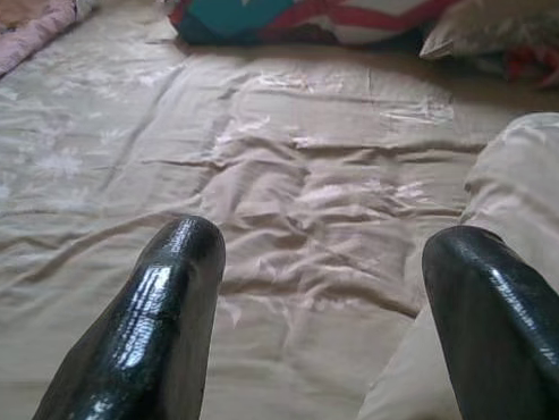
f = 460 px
From the viewpoint of this photo, the spot at (337, 41) is 1131 millimeters away.
Seen from the camera, the spot at (83, 65) lies further off than the spot at (305, 207) by about 376 millimeters.
From where the picture was taken, the spot at (238, 301) is about 528 millimeters away.
Looking at the spot at (412, 372) and the spot at (58, 57), the camera sits closer to the spot at (412, 372).
The distance from the camera to the spot at (227, 408) is 423 millimeters.
